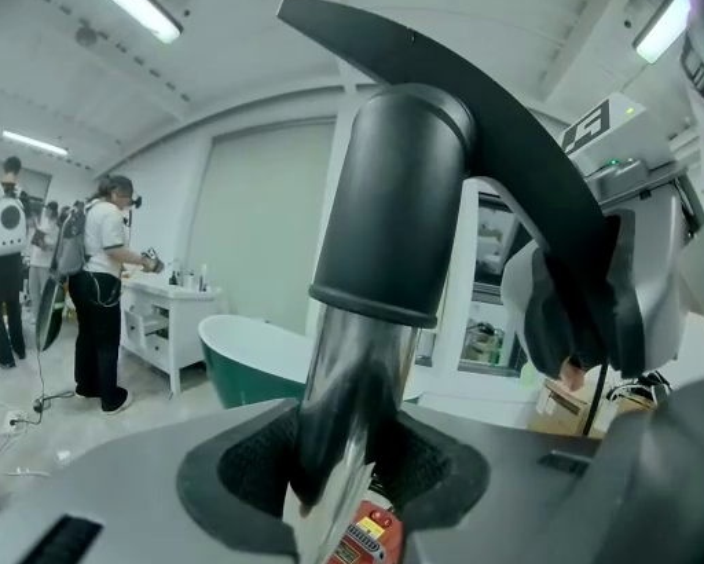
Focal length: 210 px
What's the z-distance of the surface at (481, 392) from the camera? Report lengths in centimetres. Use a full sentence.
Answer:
In this image, the depth of the surface at (481, 392) is roughly 127.3 centimetres.
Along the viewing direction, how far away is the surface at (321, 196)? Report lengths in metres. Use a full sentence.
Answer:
The surface at (321, 196) lies at roughly 1.716 metres from the camera.
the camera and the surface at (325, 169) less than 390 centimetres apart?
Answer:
yes
